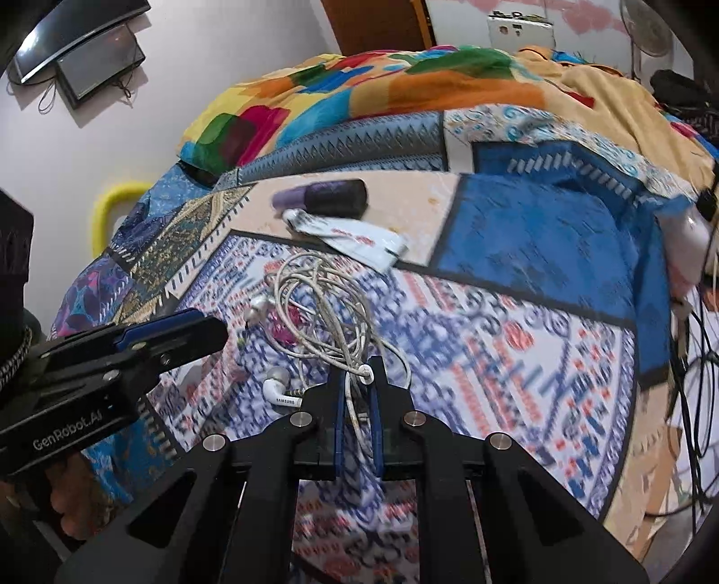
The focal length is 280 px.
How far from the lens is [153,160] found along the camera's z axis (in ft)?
2.875

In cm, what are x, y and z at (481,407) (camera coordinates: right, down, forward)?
(5.6, 4.6, 10.2)

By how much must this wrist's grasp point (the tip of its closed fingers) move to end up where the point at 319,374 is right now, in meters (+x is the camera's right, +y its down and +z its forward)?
(-0.017, 0.002, 0.004)

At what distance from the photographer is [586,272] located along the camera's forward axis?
0.376ft

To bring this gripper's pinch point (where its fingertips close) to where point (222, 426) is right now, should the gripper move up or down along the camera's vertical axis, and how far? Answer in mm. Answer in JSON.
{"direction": "down", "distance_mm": 36}

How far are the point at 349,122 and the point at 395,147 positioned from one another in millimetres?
69

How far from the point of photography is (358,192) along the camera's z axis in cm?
17.7

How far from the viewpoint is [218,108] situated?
478 mm

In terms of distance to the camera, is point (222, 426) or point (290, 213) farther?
point (290, 213)

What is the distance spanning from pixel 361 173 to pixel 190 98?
4.497ft

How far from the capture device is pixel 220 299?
189 millimetres

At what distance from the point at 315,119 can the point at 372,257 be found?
268 mm

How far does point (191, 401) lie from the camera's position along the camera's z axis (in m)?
0.147

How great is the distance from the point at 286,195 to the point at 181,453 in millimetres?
200

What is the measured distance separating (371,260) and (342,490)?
0.123 meters

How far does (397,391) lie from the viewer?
90 mm

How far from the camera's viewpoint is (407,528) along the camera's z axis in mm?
82

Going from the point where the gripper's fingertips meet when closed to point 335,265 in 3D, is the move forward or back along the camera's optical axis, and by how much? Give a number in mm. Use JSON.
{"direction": "forward", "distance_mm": 41}

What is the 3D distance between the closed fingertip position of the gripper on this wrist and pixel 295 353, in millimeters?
32

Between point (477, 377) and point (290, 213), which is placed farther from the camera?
point (290, 213)

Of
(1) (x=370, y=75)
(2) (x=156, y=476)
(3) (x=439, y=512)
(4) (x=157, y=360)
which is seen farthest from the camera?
(1) (x=370, y=75)

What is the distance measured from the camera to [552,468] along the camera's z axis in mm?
75

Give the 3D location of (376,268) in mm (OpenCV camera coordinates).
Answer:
(15, -17, 157)

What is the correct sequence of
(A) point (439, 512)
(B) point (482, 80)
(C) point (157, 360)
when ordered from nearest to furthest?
(A) point (439, 512)
(C) point (157, 360)
(B) point (482, 80)

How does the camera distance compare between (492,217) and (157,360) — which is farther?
(492,217)

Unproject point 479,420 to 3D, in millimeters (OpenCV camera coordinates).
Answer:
(54, 51, 99)

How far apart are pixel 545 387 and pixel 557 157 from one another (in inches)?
7.89
